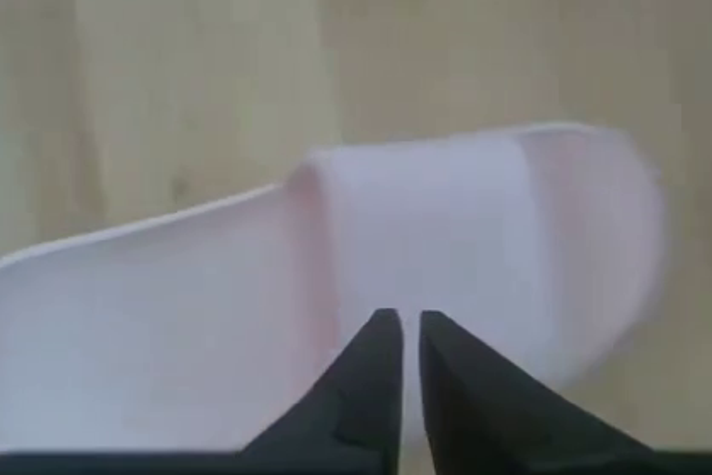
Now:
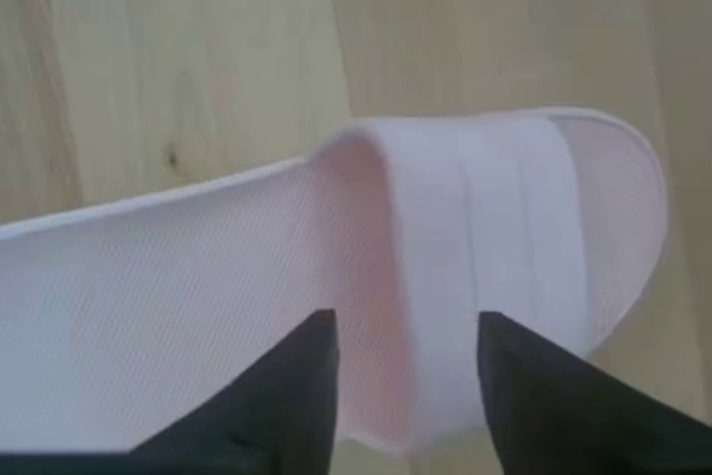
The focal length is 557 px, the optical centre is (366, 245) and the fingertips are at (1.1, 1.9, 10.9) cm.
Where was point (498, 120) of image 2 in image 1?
[459, 143]
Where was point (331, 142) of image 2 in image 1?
[297, 171]
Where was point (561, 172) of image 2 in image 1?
[521, 188]
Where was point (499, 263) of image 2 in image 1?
[449, 276]
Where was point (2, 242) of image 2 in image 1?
[29, 260]
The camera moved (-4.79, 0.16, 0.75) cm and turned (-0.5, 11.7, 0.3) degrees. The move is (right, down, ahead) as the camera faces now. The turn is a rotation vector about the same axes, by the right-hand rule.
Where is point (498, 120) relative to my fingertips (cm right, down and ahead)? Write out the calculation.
Same point in image 1: (459, 143)
Lens distortion: small
With the camera's turn undone = (459, 143) rotated by (0.5, -11.7, -0.3) degrees = (344, 139)
Disparity in x = 344 - 498 = -154 px
Pixels from centre = 344 - 366 = -22 px
Depth = (focal length × move right - pixels from centre × move ahead) / disparity = (557 × (-4.79) - (-22) × 0.75) / (-154) = (-2668.03 - (-16.5)) / (-154) = -2651.53 / (-154) = 17.2 cm
Right of the camera = (x - centre x) × depth / focal length = (498 - 366) × 17.2 / 557 = 4.1 cm
Down from the camera = (y - centre y) × depth / focal length = (120 - 245) × 17.2 / 557 = -3.9 cm
From the fingertips = (right, down, depth) - fingertips = (4.1, -3.9, 17.2) - (1.1, 1.9, 10.9) = (3.0, -5.8, 6.3) cm
Between the fingers? no
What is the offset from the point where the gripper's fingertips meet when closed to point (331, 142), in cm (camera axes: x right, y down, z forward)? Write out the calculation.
Same point in image 1: (297, 171)
Lens distortion: small
With the camera's turn undone = (297, 171) rotated by (0.5, -11.7, -0.3) degrees = (176, 163)
Disparity in x = 176 - 331 = -155 px
Pixels from centre = 176 - 366 = -190 px
Depth = (focal length × move right - pixels from centre × move ahead) / disparity = (557 × (-4.79) - (-190) × 0.75) / (-155) = (-2668.03 - (-142.5)) / (-155) = -2525.53 / (-155) = 16.3 cm
Right of the camera = (x - centre x) × depth / focal length = (331 - 366) × 16.3 / 557 = -1.0 cm
Down from the camera = (y - centre y) × depth / focal length = (142 - 245) × 16.3 / 557 = -3.0 cm
From the fingertips = (right, down, depth) - fingertips = (-1.0, -3.0, 16.3) - (1.1, 1.9, 10.9) = (-2.1, -4.9, 5.4) cm
Between the fingers? no
